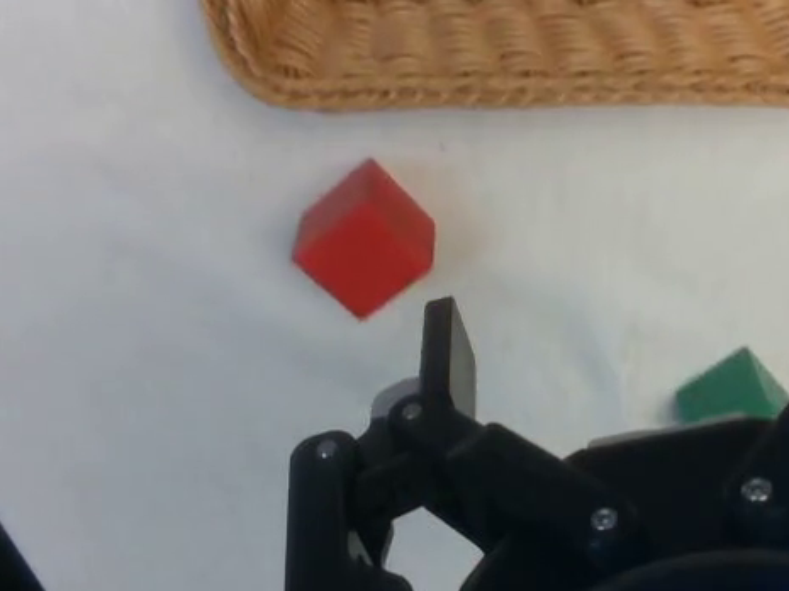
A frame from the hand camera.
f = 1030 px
Measure the width of the red cube at <363, 242> from the image.
[a] 6.5 centimetres [b] 13.2 centimetres
a
Depth reading at the red cube at <363, 242>?
[a] 120.2 centimetres [b] 48.9 centimetres [c] 76.7 centimetres [d] 31.2 centimetres
b
How far is the green cube at <737, 386> from me, looking through this camera?
[a] 80.4 centimetres [b] 57.2 centimetres
b
